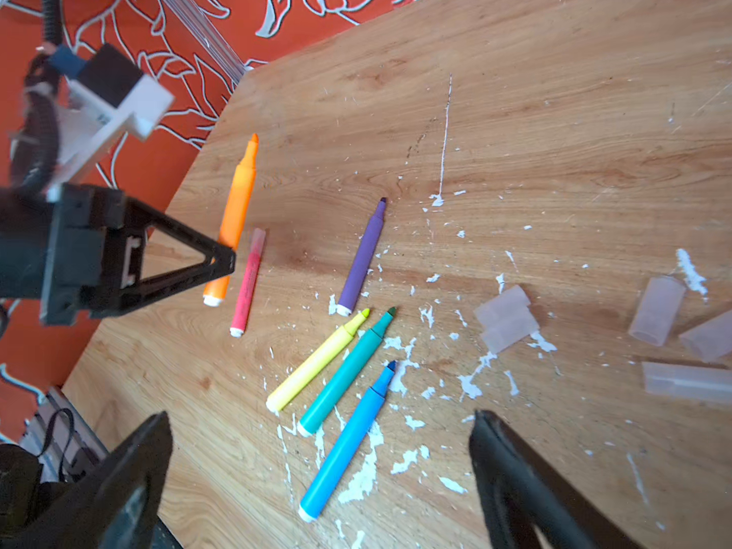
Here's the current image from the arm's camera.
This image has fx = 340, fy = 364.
Query: I need to line up with the yellow pen at (341, 337). How far sideways in inches? Number only. Use signs: + is left.
Result: -0.6
Query: What is the distance that the fingertips are from the blue pen at (361, 420) in inches? Number only.
Result: 7.3
Query: Compared with the jaws, is the purple pen at (369, 242) on the left or the right?
Result: right
Query: 17 inches forward along the gripper axis — would that still leave it short of the yellow pen at (341, 337)? Write 1 for yes and 0 for no.
Result: 0
Query: Side offset from my fingertips to the pink pen at (243, 305) in inches? Number only. Count left as positive.
Result: +3.8
Query: How far to the left or right of where the gripper is pointing is the orange pen at (233, 223) in inches? Number only. Use signs: + is left.
Result: +2.9
